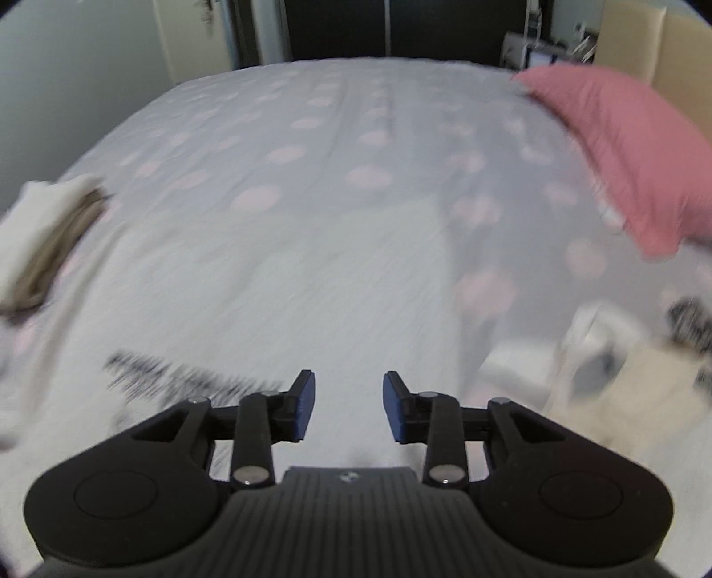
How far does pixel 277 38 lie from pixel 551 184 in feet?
7.432

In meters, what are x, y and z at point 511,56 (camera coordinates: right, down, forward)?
(0.855, -1.279, 1.252)

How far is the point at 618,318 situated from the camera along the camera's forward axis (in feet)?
0.892

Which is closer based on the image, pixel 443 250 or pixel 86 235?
pixel 443 250

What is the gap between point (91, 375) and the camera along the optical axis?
0.299 meters

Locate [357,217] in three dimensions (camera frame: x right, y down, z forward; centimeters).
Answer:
(1.0, -11.0, 44.5)

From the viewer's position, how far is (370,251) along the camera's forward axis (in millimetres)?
405

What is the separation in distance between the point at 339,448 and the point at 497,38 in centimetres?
239.4

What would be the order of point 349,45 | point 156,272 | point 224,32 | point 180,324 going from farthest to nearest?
point 349,45 → point 224,32 → point 156,272 → point 180,324

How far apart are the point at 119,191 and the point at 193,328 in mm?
490

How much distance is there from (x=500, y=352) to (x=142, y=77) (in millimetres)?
2765

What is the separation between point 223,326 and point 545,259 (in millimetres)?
408

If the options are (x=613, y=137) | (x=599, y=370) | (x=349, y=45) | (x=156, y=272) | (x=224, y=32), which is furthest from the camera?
(x=349, y=45)

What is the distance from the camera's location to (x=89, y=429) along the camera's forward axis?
25.9 cm

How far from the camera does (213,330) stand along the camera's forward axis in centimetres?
33.7

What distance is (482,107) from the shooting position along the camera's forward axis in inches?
28.48

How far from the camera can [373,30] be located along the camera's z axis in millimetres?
1689

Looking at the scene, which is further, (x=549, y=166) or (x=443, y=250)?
(x=549, y=166)

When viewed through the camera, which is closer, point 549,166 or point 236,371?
point 236,371

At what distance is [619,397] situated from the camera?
209 millimetres

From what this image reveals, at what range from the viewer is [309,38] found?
1803 millimetres

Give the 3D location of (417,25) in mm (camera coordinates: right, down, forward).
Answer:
(438, -1775, 1585)

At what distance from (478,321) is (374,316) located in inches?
4.44
